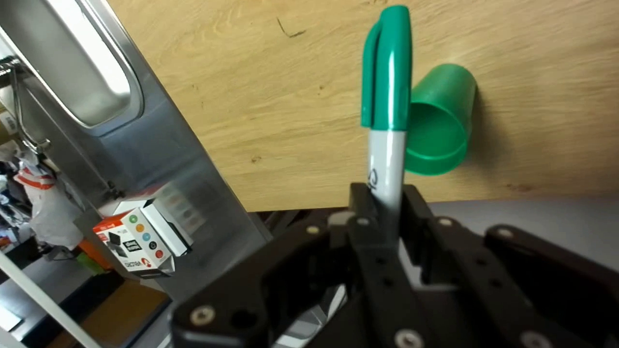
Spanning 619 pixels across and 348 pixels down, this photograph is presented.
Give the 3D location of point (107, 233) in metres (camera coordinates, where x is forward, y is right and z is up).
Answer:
(0.973, -0.562, -0.159)

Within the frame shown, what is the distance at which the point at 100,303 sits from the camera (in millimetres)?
2627

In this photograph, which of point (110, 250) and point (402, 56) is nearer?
point (402, 56)

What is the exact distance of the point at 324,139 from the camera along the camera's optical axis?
50.7 cm

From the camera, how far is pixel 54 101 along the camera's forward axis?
0.868 meters

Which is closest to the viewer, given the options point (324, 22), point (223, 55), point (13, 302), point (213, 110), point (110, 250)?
point (324, 22)

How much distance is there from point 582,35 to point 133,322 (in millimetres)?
2862

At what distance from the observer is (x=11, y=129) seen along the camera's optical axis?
3.094 ft

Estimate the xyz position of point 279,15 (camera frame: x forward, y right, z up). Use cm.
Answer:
(42.3, -3.9, 19.0)

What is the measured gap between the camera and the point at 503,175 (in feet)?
1.336

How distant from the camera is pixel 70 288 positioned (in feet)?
8.239

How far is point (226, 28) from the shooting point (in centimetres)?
47.4

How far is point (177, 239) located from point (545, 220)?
866mm

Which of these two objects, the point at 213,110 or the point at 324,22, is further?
the point at 213,110

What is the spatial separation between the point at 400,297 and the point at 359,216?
1.98 inches

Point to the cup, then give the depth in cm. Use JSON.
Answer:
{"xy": [449, 90], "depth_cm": 30.7}

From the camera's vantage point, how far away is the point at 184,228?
968 mm

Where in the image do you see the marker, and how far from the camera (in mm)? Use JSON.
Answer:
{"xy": [391, 81], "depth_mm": 141}

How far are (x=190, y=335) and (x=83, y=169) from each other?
1076 millimetres
